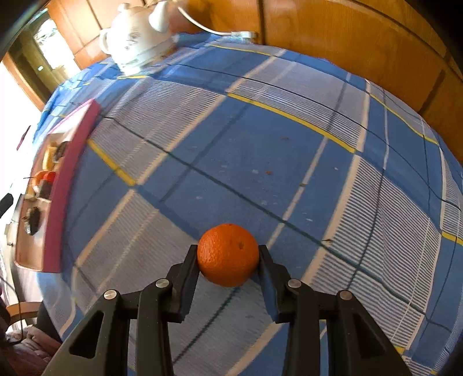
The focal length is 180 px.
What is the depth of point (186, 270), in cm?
8.8
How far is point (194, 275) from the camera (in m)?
0.10
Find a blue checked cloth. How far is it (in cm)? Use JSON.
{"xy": [272, 141], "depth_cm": 16.2}
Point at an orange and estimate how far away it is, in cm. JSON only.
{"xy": [227, 248], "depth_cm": 9.9}
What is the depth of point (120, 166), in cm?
17.2
